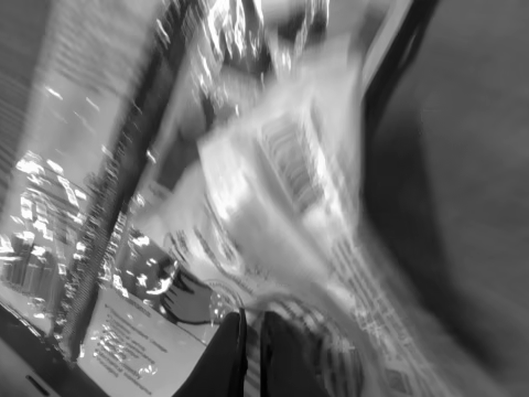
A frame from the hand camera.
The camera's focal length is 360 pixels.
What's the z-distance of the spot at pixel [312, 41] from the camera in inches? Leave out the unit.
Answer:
4.5
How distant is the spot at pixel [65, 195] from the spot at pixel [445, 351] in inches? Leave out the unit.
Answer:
6.3
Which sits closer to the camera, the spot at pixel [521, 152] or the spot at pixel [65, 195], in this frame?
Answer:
spot at pixel [521, 152]
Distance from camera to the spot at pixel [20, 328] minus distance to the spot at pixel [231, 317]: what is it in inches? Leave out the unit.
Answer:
3.8
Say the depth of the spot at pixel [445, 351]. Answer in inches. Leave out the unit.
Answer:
4.2
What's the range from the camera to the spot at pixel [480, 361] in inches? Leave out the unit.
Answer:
4.3
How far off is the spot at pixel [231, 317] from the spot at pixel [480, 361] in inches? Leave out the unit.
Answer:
3.1
